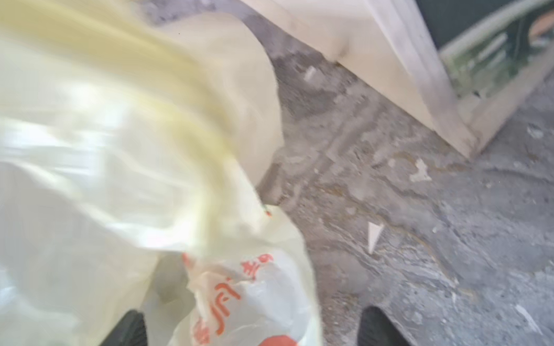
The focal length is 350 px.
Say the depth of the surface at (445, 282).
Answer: About 21.5 centimetres
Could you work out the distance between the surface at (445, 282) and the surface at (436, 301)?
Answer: About 1.1 centimetres
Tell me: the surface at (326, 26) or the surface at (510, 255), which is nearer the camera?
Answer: The surface at (510, 255)
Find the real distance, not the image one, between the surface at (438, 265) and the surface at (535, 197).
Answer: About 6.0 centimetres
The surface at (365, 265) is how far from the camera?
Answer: About 24.6 centimetres
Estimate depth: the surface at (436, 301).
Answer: About 21.7 centimetres
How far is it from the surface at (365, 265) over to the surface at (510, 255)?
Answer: About 8.1 centimetres
